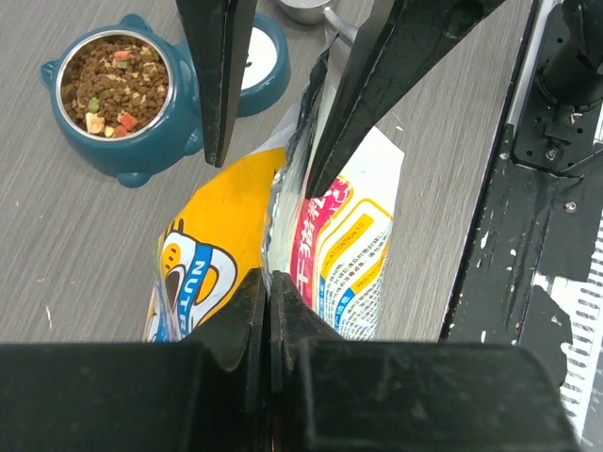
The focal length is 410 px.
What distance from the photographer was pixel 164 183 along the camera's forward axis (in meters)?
0.439

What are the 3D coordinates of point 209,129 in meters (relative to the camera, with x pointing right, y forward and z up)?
(-0.030, 0.132, 0.032)

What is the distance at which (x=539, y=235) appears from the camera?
413 mm

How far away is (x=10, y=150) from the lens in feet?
1.493

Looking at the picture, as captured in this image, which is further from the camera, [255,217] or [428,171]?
[428,171]

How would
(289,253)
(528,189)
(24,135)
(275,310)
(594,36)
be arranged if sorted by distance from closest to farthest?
(275,310)
(289,253)
(594,36)
(528,189)
(24,135)

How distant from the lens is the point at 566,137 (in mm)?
422

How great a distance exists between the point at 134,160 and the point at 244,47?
0.325 m

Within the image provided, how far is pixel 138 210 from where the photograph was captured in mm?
432

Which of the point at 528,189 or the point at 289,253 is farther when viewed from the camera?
the point at 528,189

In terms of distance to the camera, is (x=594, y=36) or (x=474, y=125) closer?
(x=594, y=36)

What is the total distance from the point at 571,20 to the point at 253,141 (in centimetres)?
30.9

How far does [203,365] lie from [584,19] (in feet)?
1.427

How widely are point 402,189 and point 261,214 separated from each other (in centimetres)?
28.0

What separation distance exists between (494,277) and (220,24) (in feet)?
1.239

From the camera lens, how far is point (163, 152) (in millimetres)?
416

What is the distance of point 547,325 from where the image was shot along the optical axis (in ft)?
1.275

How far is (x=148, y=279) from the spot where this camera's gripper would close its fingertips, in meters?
0.303

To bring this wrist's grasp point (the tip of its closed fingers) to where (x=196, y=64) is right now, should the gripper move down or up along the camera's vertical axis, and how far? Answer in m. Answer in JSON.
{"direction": "up", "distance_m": 0.065}

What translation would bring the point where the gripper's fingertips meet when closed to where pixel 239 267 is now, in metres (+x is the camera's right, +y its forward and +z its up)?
(-0.014, 0.032, 0.000)

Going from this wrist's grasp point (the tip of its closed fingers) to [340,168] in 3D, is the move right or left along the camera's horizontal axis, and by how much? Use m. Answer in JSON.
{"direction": "right", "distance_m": 0.026}

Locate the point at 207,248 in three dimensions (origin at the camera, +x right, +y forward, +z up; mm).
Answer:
(-45, 192, -11)

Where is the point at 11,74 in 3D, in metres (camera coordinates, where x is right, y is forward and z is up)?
(-0.364, 0.482, 0.190)

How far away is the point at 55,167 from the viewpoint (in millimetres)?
448

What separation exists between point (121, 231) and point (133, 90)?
14.7cm

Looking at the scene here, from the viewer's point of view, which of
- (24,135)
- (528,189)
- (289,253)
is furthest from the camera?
(24,135)

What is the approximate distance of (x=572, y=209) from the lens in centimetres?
41.4
